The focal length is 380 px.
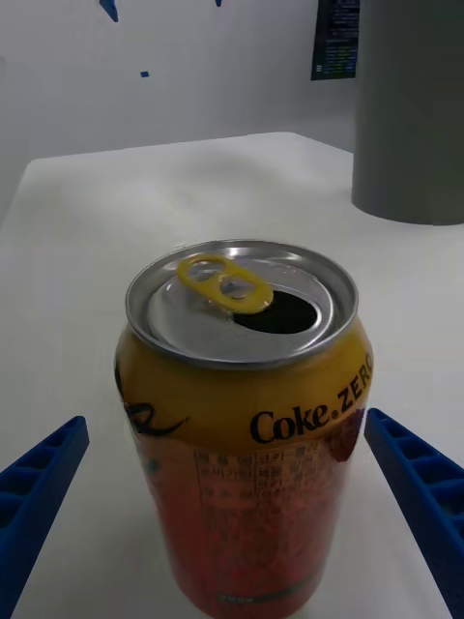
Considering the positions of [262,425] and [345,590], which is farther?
[345,590]

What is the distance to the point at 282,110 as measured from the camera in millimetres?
1566

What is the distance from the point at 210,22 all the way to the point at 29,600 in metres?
1.664

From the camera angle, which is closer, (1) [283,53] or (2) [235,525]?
(2) [235,525]

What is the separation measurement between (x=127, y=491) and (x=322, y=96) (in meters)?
1.755

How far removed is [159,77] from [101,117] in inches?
10.52

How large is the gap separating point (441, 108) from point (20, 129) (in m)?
1.483

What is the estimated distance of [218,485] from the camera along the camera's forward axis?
0.275 feet

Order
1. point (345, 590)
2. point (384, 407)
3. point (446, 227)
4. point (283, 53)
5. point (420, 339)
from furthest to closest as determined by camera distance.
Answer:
point (283, 53) → point (446, 227) → point (420, 339) → point (384, 407) → point (345, 590)

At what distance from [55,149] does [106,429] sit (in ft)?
5.048

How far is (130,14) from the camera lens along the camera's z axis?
1.290 metres

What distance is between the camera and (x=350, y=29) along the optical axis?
1350mm

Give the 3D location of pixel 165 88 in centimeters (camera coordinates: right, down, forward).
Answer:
(-23.7, -85.3, 143.3)

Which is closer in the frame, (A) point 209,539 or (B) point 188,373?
(B) point 188,373

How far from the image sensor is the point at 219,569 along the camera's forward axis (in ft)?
0.361

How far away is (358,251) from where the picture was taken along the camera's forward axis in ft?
1.281

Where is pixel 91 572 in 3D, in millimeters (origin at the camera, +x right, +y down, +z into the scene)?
(-55, 105, 151)

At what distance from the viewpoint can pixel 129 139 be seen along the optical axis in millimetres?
1495

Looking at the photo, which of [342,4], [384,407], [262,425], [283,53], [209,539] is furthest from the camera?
[283,53]

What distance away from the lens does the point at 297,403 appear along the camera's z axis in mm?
79

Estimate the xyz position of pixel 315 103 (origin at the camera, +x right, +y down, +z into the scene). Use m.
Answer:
(0.366, -0.877, 1.576)

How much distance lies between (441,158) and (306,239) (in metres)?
0.159

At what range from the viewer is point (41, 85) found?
1.331 m
